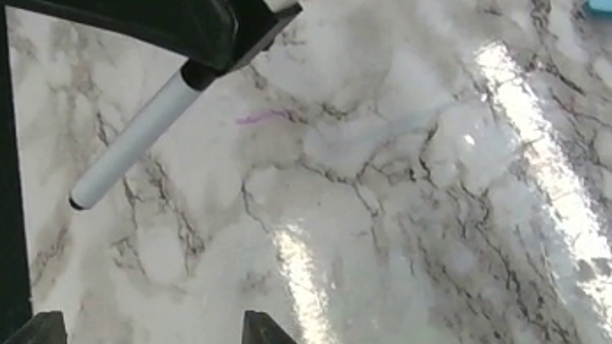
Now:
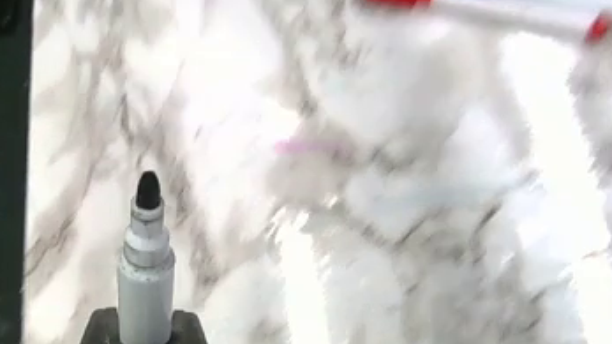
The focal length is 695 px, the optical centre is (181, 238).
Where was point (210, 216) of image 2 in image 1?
[189, 194]
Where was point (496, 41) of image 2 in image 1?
out of view
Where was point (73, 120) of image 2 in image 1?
[56, 143]
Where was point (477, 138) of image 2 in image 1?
[408, 74]
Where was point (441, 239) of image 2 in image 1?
[393, 165]
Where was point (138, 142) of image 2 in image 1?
[116, 147]
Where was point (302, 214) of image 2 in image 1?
[270, 173]
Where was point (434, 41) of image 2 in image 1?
[357, 5]
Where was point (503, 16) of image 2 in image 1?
out of view
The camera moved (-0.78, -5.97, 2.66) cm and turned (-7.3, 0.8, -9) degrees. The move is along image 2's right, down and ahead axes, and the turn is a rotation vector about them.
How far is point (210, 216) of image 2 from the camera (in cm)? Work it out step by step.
In image 1: (189, 194)
Lens distortion: small
Corrected for the turn = (189, 194) rotated by (7.3, -0.8, 9) degrees = (193, 105)
Shift in y = 105 - 216 = -111 px
Pixels from centre = 105 - 238 = -133 px
Depth = (focal length * move down - pixels from centre * move ahead) / shift = (695 * (-5.97) - (-133) * 2.66) / (-111) = (-4149.15 - (-353.78)) / (-111) = -3795.37 / (-111) = 34.2 cm
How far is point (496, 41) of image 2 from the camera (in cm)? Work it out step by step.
In image 1: out of view, so can't triangulate
Depth by eye: about 30.1 cm
